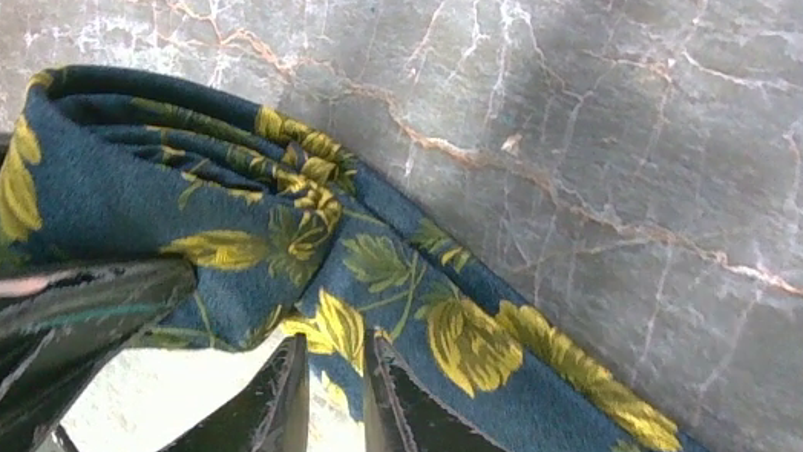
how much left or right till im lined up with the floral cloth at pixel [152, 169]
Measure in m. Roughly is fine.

0.03 m to the left.

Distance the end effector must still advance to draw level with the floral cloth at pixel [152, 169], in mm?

14 mm.

